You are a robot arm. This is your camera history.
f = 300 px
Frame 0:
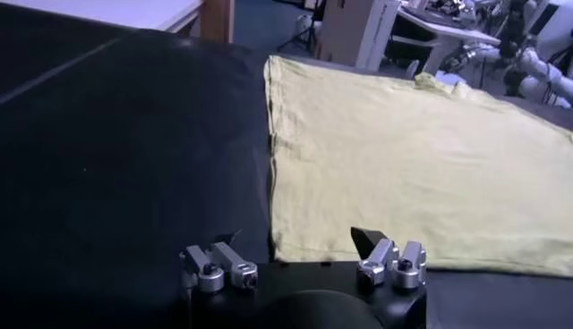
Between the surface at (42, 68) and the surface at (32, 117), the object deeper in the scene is the surface at (42, 68).
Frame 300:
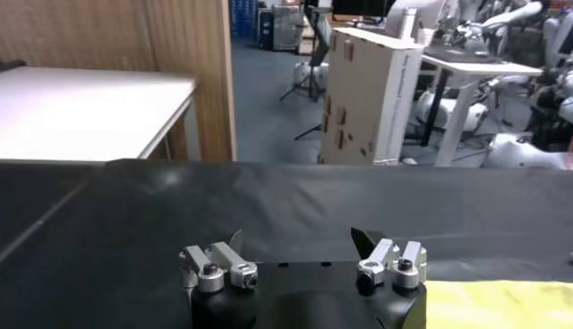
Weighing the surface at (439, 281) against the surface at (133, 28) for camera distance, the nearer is the surface at (439, 281).
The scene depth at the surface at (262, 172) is 0.43 m.
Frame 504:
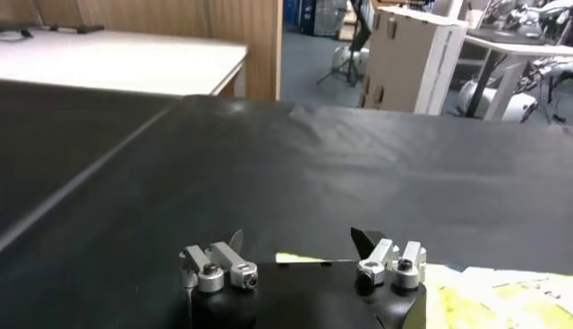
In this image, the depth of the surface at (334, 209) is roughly 0.30 m.
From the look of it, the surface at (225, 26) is 1.13 m from the camera.
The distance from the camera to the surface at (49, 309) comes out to 0.19 m.
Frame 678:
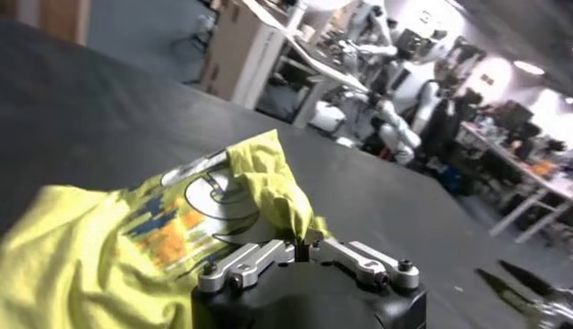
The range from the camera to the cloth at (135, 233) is 0.24 m.
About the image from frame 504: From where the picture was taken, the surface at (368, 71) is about 1.67 m away.
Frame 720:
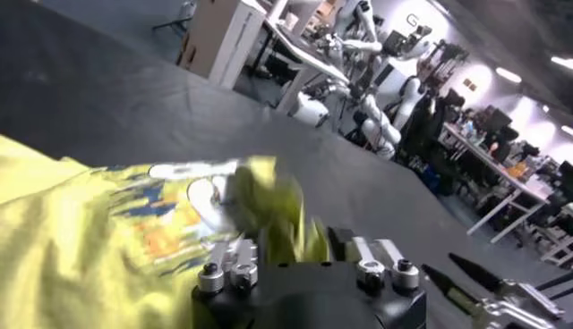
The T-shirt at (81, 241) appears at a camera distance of 0.21 m.
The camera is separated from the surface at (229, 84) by 1.22 m.
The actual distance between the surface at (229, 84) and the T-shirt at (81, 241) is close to 1.09 m.
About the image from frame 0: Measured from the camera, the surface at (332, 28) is 1.58 m away.
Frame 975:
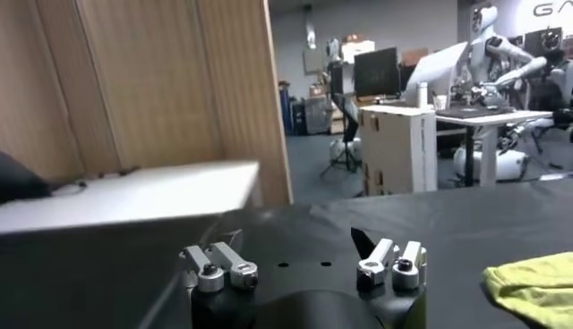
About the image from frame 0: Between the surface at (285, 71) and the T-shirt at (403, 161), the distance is 0.28 m.
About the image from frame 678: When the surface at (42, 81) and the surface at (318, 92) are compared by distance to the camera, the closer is the surface at (42, 81).
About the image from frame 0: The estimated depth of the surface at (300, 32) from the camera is 3.75 m.
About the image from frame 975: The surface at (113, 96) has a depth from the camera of 1.34 m.
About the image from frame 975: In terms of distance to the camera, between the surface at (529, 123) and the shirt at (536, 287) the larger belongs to the surface at (529, 123).
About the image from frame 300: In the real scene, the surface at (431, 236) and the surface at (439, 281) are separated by 0.06 m, point to point.
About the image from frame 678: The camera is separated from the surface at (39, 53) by 0.42 m.
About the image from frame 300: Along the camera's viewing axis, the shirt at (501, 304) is 0.26 m out.
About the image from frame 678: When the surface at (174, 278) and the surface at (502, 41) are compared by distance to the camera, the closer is the surface at (174, 278).
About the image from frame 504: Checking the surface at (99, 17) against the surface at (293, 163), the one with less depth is the surface at (293, 163).
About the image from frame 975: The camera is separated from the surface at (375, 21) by 6.62 m.
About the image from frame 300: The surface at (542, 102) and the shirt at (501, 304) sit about 2.05 m from each other.
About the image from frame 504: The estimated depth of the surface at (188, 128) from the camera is 0.43 m.
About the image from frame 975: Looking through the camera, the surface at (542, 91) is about 4.03 m away.
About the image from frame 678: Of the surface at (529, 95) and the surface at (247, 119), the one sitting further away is the surface at (529, 95).
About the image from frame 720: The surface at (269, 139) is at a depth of 0.51 m.
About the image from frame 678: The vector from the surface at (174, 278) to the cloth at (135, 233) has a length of 0.05 m.
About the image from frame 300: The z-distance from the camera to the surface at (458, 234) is 0.33 m.
